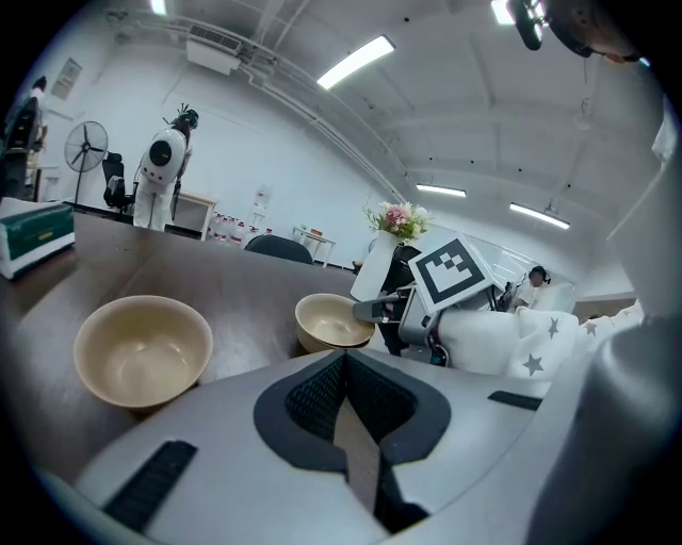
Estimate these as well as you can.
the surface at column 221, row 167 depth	1.96 metres
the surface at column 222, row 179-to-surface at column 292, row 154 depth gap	0.52 metres
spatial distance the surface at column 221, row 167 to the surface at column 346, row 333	3.14 metres
